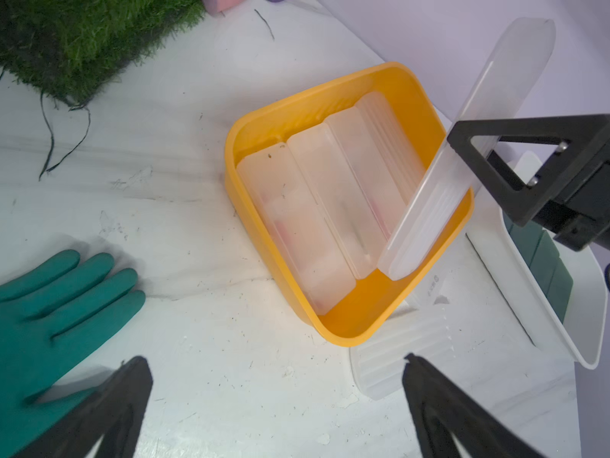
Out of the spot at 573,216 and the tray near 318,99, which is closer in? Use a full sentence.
In the comparison between the spot at 573,216 and the tray near 318,99, the closer to the camera is the spot at 573,216.
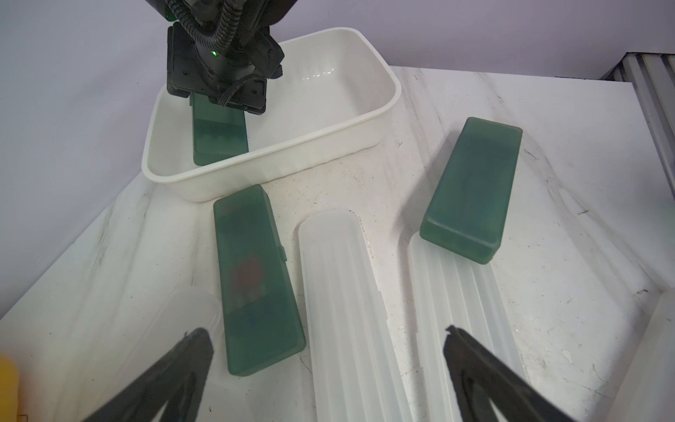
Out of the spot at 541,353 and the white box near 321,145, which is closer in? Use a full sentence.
In the comparison between the spot at 541,353 and the white box near 321,145, the closer to the camera is the spot at 541,353.
